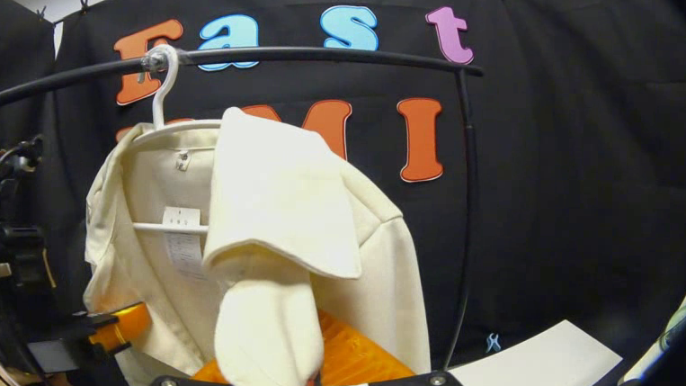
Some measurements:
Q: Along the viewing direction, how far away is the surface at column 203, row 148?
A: Around 0.241 metres.
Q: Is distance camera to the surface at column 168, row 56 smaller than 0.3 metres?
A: Yes
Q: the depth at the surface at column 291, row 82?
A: 0.858 metres from the camera.
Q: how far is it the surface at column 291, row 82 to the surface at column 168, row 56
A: The distance is about 0.711 metres.
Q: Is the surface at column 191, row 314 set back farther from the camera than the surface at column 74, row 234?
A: No
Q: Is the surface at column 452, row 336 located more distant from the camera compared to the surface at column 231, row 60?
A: Yes
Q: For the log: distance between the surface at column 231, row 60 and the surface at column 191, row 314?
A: 0.315 metres
